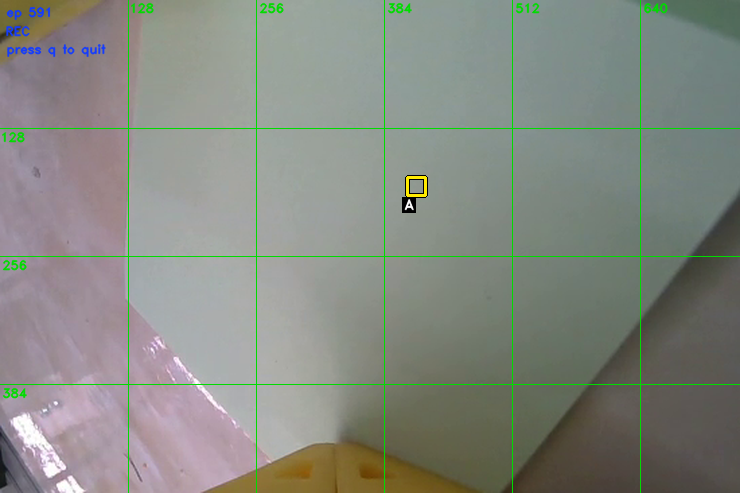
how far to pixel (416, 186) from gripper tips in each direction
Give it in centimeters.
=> Right 1.0 cm, up 5.3 cm, back 0.3 cm.
